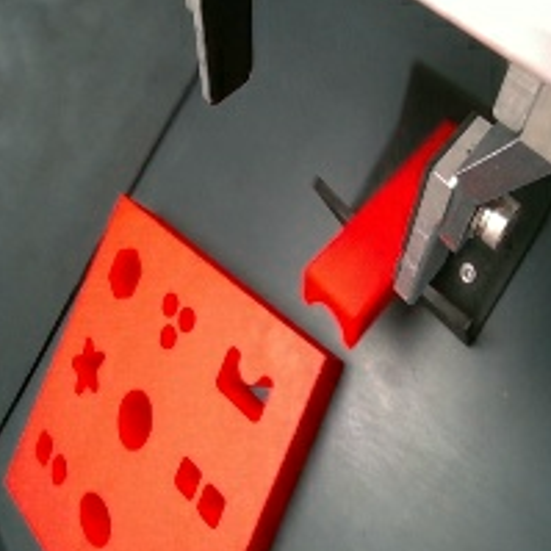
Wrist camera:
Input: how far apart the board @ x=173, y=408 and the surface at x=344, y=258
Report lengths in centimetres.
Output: roughly 17.4 centimeters
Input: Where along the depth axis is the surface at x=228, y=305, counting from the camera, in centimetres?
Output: Somewhere near 33.5 centimeters.
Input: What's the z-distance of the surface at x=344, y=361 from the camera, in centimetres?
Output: 34.2 centimeters from the camera.
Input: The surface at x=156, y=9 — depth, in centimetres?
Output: Its depth is about 42.2 centimeters.
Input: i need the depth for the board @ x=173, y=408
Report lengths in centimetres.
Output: The depth is 34.2 centimeters.
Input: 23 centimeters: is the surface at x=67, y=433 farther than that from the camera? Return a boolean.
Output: true
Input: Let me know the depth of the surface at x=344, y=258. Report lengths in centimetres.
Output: Maybe 24.7 centimeters.
